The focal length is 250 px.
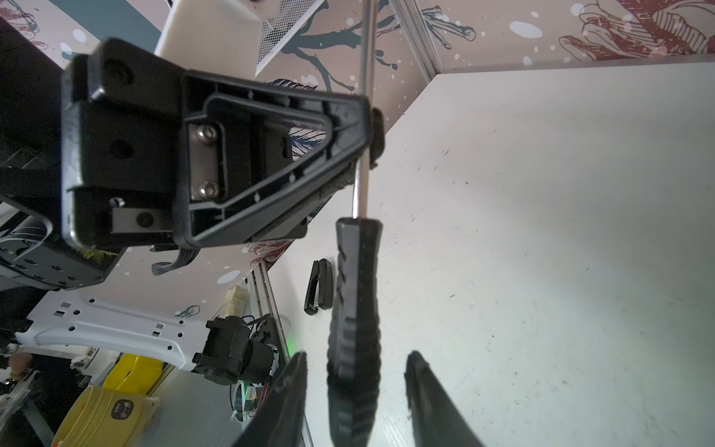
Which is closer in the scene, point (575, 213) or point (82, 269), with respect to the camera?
point (82, 269)

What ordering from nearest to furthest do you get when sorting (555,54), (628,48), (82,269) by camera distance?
(82,269) < (628,48) < (555,54)

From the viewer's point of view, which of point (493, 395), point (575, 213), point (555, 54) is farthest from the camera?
point (555, 54)

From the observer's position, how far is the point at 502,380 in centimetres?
27.3

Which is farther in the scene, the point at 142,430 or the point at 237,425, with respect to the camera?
the point at 142,430

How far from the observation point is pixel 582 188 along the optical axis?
1.065ft

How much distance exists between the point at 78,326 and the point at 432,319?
0.462m

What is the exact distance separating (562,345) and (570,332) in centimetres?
1.6

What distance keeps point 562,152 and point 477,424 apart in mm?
357

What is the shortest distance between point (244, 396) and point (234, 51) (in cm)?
55.7

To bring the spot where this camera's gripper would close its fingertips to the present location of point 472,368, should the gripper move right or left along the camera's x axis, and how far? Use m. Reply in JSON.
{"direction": "right", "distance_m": 0.137}

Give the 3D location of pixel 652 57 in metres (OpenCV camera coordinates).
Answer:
(0.451, -0.231, 0.382)

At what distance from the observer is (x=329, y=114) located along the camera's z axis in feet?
0.275

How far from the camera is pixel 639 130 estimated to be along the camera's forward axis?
0.320m

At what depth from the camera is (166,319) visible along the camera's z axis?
0.375 m

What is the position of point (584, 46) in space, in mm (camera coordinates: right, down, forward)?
(398, -283, 437)

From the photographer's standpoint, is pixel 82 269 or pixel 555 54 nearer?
pixel 82 269

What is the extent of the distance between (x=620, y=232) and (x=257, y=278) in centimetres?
72.7

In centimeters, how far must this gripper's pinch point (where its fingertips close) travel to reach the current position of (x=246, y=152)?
9.2

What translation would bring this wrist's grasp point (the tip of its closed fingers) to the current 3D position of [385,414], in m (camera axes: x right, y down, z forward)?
(0.038, 0.187, 0.231)

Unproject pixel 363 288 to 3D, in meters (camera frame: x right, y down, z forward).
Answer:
(0.002, 0.020, 0.079)

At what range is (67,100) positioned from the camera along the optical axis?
0.279ft

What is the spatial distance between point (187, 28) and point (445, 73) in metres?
0.772

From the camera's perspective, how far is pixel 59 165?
0.294 ft

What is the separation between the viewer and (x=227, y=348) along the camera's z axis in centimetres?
39.7

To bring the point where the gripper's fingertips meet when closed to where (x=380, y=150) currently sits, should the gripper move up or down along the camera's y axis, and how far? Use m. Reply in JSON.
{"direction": "up", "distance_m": 0.072}

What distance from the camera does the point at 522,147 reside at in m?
0.412
